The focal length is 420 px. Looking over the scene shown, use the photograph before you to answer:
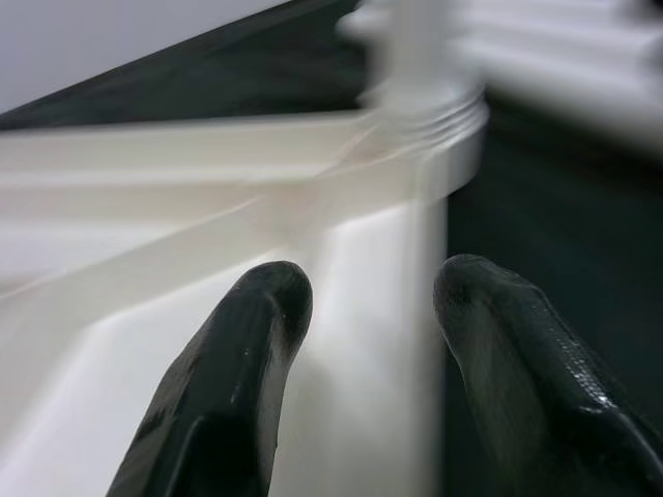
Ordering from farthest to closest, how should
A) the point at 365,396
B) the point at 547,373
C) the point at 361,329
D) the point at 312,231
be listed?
the point at 312,231
the point at 361,329
the point at 365,396
the point at 547,373

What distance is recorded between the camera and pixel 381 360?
0.419 ft

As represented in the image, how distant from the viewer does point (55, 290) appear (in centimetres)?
18.6

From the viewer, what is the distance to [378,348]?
132 mm

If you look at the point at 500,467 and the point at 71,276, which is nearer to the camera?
the point at 500,467

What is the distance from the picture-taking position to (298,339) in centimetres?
9.2

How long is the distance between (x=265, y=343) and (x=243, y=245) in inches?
4.86

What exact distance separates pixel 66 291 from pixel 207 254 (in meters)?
0.065

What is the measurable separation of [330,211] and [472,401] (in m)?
0.119

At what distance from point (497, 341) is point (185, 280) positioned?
145 mm

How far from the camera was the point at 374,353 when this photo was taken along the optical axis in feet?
0.430

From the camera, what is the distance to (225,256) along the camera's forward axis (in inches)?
7.26

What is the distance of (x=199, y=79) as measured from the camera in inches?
14.33

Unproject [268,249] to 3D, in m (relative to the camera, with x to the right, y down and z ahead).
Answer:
(-0.029, 0.001, 0.182)

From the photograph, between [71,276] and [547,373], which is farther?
[71,276]

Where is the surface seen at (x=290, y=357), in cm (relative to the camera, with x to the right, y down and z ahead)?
(-0.9, 2.3, 8.7)

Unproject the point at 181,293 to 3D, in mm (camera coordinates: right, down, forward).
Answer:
(-66, 20, 179)

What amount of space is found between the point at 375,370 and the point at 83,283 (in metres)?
0.141

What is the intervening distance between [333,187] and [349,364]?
9.0 centimetres

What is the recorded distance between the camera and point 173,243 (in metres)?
0.193

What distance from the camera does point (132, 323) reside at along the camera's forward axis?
172mm

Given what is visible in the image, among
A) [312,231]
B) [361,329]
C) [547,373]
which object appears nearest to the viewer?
[547,373]

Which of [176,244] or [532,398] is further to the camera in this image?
[176,244]
